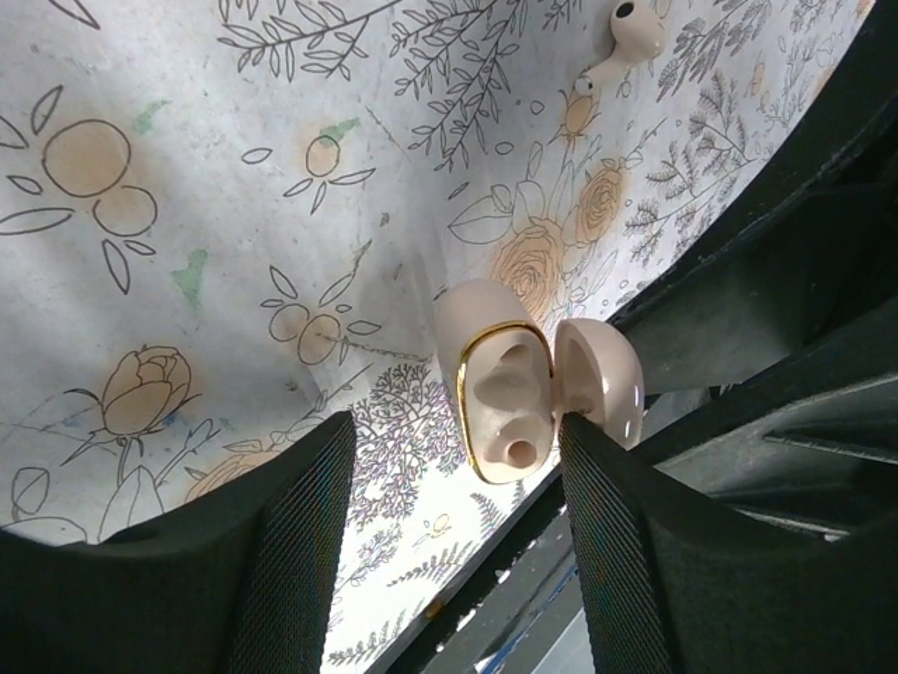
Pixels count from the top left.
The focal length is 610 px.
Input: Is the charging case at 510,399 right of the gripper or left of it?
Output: Looks like right.
